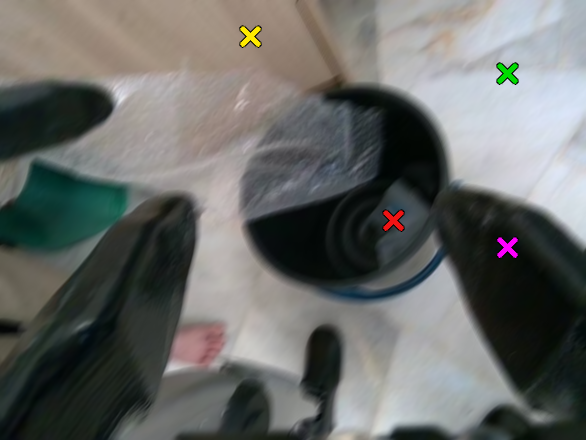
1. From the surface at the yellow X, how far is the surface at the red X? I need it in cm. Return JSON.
{"value_cm": 41.9}
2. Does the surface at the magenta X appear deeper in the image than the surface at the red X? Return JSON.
{"value": false}
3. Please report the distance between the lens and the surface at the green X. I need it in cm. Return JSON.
{"value_cm": 71.4}
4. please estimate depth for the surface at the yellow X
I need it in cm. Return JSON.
{"value_cm": 64.5}
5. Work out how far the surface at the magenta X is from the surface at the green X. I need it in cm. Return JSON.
{"value_cm": 79.8}
